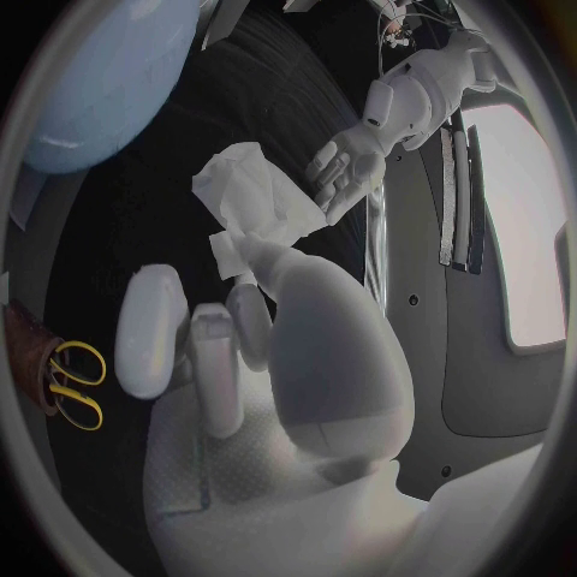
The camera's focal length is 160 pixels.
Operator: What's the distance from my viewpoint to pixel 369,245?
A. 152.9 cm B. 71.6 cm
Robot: A.
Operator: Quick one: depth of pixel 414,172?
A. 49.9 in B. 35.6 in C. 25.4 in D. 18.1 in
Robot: A.
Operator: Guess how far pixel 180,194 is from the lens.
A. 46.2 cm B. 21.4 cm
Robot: A.
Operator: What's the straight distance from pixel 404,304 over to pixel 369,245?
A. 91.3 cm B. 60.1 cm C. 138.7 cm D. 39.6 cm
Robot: B.
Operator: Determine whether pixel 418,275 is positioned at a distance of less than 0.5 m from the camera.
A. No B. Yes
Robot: A.
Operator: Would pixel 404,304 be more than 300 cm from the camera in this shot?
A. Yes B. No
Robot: B.
